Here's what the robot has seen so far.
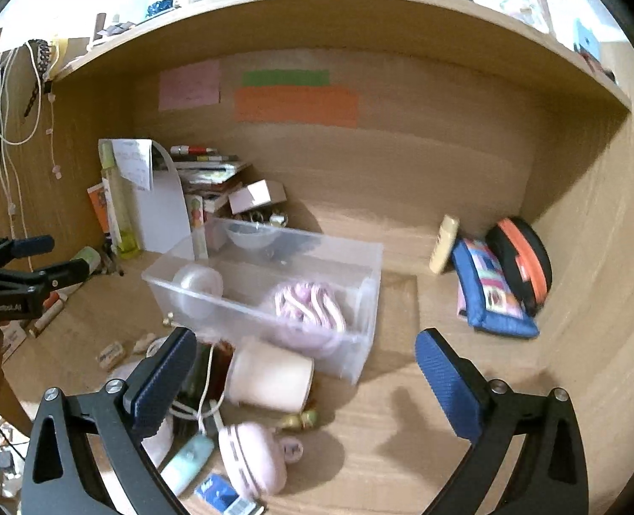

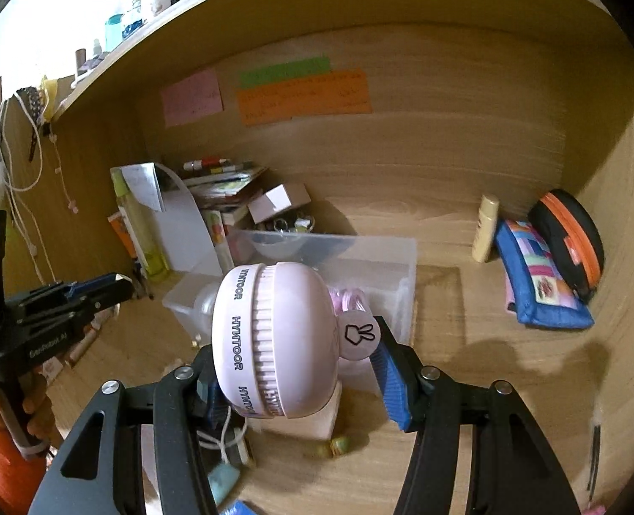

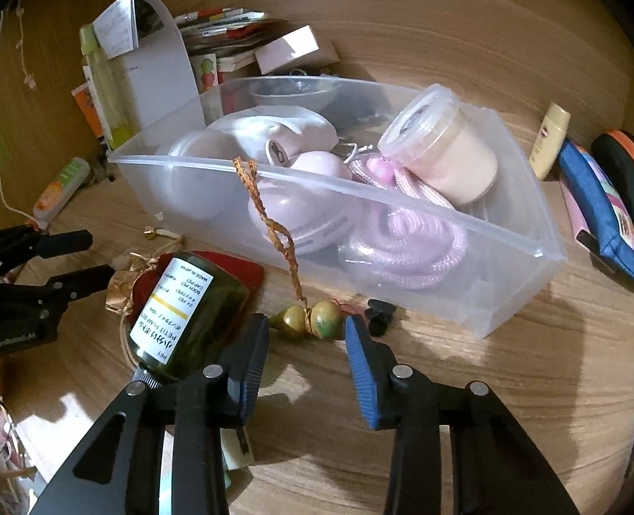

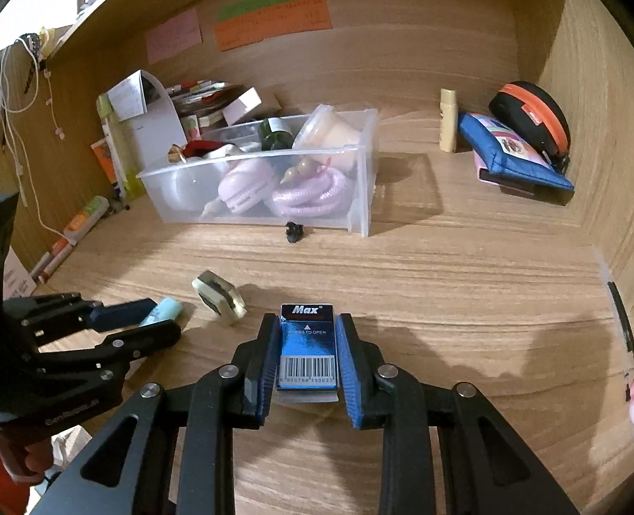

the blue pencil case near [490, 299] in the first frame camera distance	27.5 centimeters
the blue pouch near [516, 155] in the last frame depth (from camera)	20.5 centimeters
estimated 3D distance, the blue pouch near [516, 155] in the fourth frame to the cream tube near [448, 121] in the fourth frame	14.3 centimeters
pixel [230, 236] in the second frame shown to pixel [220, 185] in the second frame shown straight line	7.8 centimeters
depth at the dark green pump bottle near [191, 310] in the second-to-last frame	9.3 centimeters
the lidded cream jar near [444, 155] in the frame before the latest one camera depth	13.4 centimeters
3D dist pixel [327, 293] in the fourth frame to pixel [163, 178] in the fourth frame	20.9 centimeters
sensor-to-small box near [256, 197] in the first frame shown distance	38.3 centimeters
